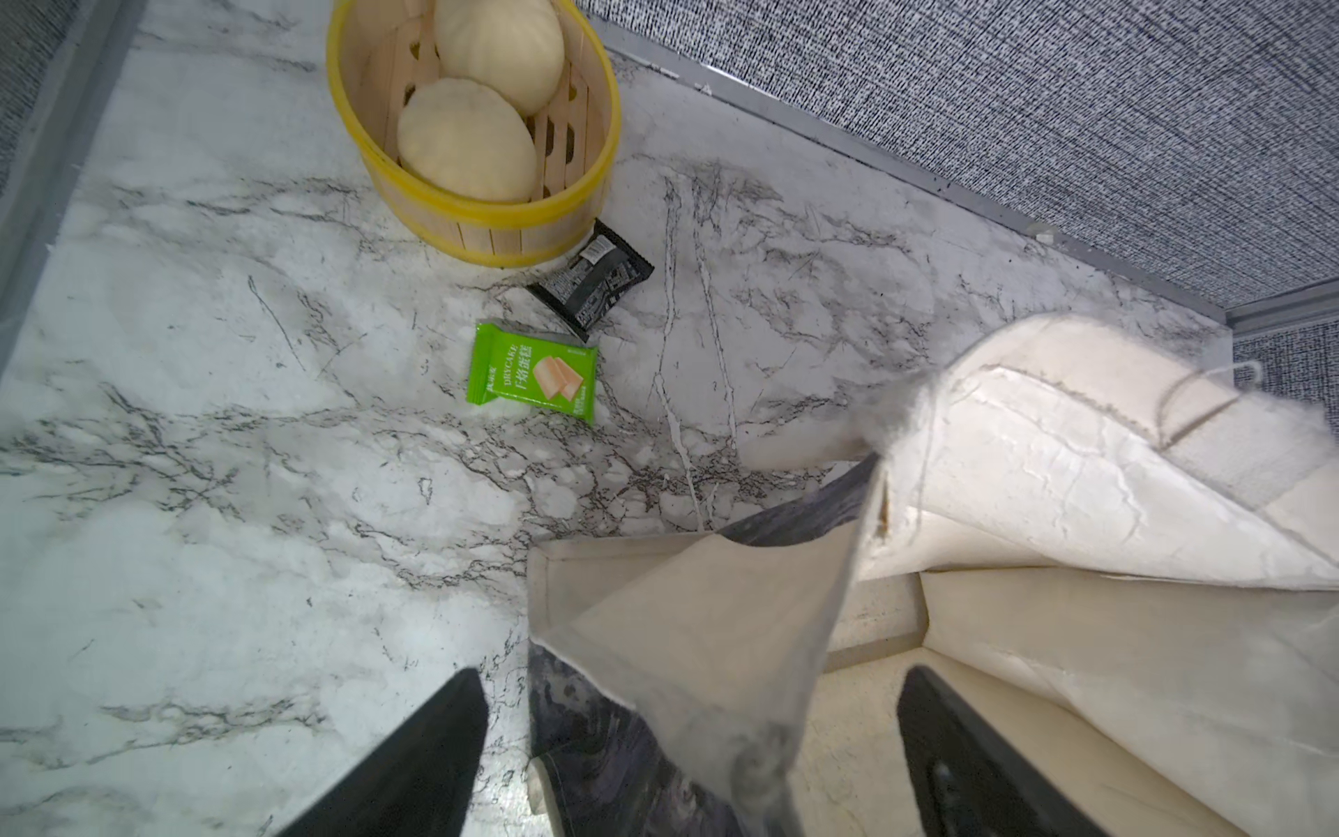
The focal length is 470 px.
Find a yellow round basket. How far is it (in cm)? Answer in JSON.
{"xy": [379, 44], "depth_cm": 27.4}
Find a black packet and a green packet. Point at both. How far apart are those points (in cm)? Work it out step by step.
Black packet: pixel (583, 289), depth ~ 31.7 cm
Green packet: pixel (532, 370), depth ~ 30.9 cm
Offset in the image plane ~ 6.2 cm
Depth offset = 31.7 - 30.9 = 0.8 cm
Total distance = sqrt(offset in the image plane**2 + depth offset**2) = sqrt(6.2**2 + 0.8**2) = 6.3 cm
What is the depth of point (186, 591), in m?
0.253
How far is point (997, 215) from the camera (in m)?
0.509
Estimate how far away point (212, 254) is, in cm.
27.3
